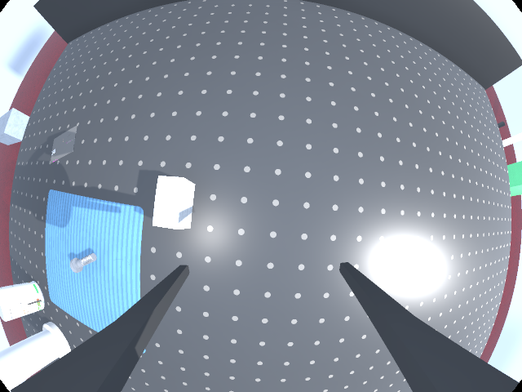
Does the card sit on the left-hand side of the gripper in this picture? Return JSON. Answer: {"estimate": true}
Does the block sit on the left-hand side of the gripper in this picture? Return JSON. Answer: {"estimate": true}
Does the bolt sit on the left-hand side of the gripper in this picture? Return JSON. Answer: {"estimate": true}
